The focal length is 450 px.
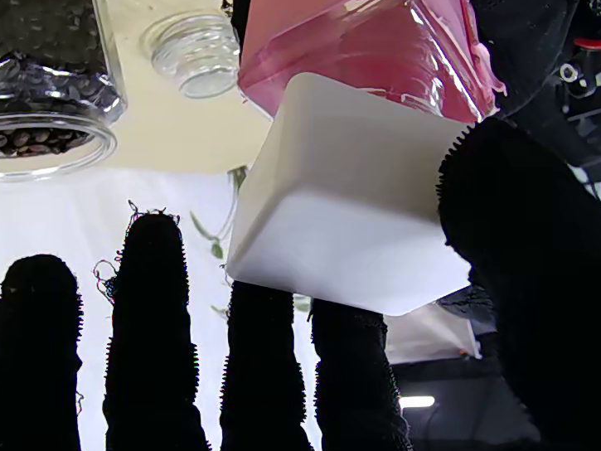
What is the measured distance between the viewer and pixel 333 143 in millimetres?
91

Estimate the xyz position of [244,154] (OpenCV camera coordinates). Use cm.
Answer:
(-11.5, -14.2, 90.3)

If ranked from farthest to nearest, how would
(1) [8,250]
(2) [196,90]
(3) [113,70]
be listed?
(1) [8,250] → (2) [196,90] → (3) [113,70]

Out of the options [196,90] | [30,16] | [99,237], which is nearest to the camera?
[30,16]

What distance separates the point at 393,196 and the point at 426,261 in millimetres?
20

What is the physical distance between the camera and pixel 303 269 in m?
0.110

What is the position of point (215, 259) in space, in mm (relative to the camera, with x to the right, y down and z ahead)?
(-185, 73, 970)

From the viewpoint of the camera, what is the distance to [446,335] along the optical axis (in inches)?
126.82

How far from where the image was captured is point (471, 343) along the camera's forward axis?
10.609 ft

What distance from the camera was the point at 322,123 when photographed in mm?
93

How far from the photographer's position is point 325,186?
0.087m

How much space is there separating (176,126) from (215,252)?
390mm

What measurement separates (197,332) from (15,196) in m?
0.388

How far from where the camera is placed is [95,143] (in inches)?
9.84

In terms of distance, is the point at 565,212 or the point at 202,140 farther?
the point at 202,140

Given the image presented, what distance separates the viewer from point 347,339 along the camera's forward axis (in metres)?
0.129

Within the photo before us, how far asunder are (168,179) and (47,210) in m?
0.309

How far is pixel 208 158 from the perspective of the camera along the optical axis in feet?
2.810

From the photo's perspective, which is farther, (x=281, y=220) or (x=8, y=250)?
(x=8, y=250)

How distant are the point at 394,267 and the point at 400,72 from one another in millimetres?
63

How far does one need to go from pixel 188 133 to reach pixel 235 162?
27.1cm

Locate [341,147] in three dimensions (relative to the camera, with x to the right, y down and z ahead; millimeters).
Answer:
(8, -15, 91)
